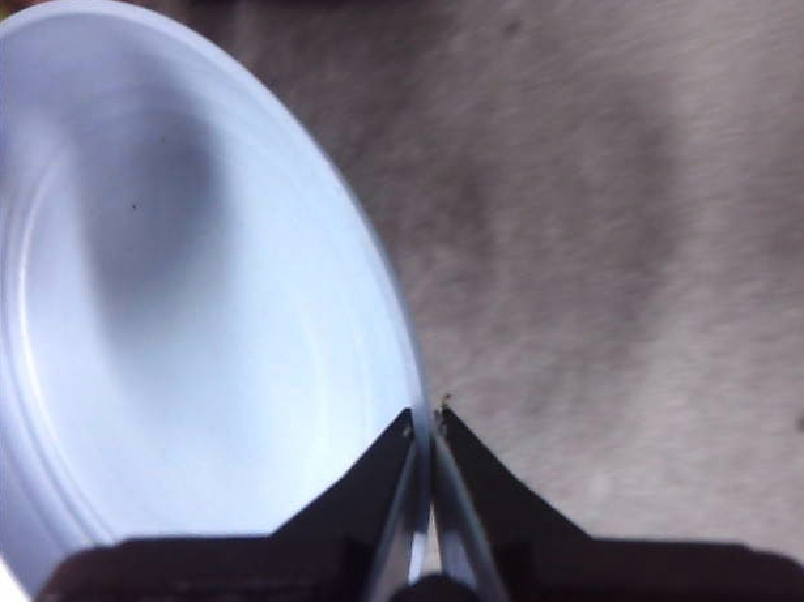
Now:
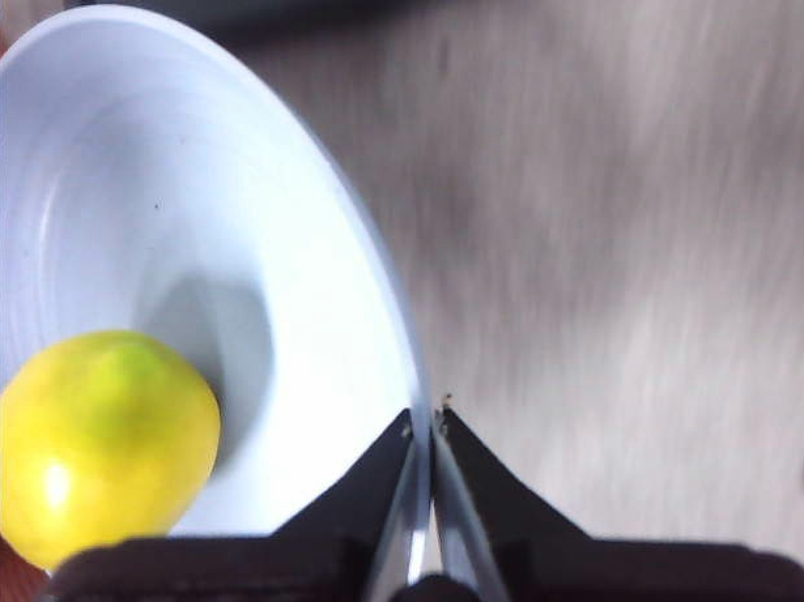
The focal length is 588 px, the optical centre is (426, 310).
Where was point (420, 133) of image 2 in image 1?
[493, 59]
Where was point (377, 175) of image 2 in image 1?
[442, 95]
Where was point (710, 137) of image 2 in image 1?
[770, 87]
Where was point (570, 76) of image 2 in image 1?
[648, 18]
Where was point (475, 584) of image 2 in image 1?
on the gripper
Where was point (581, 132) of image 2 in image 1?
[649, 71]
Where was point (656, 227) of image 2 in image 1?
[707, 166]
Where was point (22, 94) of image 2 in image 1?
out of view
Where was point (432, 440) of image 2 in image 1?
on the gripper
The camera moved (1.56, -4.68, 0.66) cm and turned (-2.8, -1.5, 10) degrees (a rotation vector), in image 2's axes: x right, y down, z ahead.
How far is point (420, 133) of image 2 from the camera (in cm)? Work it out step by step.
Match in image 1: (493, 59)
Lens distortion: small
With the camera's turn undone = (493, 59) rotated by (2.8, 1.5, -10) degrees = (462, 14)
Parallax in y = 14 − 133 = -119 px
Pixels from centre = 14 − 310 = -296 px
Depth = (focal length × move down − pixels from centre × move ahead) / parallax = (588 × (-4.68) − (-296) × 0.66) / (-119) = (-2751.84 − (-195.36)) / (-119) = -2556.48 / (-119) = 21.5 cm
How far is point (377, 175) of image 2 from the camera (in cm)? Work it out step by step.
Match in image 1: (442, 95)
Lens distortion: small
With the camera's turn undone = (442, 95) rotated by (2.8, 1.5, -10) degrees = (417, 61)
Parallax in y = 61 − 175 = -114 px
Pixels from centre = 61 − 310 = -249 px
Depth = (focal length × move down − pixels from centre × move ahead) / parallax = (588 × (-4.68) − (-249) × 0.66) / (-114) = (-2751.84 − (-164.34)) / (-114) = -2587.5 / (-114) = 22.7 cm
